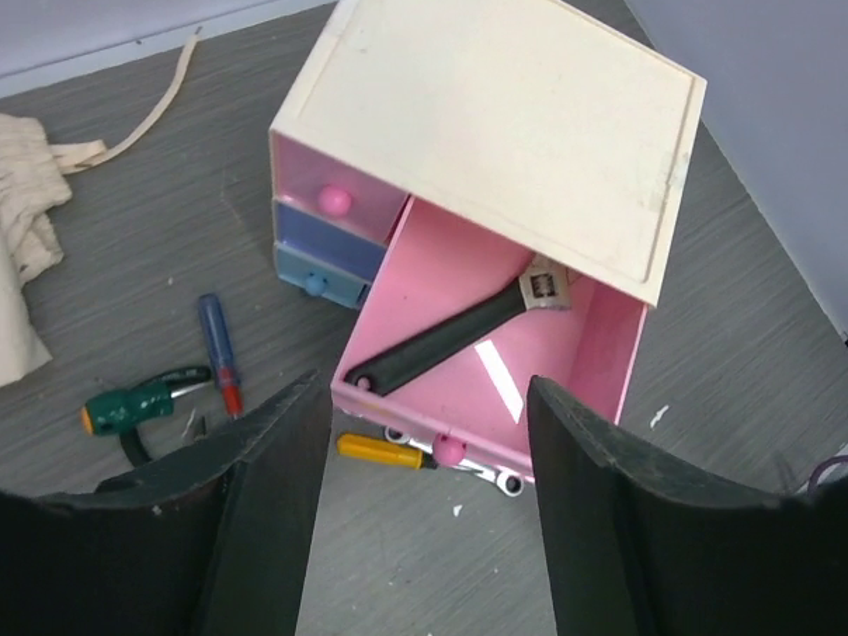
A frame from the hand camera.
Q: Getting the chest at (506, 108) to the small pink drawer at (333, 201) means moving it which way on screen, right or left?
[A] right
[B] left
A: B
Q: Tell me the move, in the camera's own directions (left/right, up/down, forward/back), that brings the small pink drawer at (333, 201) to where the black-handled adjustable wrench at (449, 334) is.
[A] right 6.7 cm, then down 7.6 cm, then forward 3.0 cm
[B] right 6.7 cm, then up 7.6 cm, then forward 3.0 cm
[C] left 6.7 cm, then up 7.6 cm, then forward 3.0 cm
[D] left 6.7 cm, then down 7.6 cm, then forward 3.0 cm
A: A
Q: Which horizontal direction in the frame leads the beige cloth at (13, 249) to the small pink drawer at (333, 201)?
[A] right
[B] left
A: A
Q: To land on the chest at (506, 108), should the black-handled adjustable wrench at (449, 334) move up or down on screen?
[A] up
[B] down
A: A
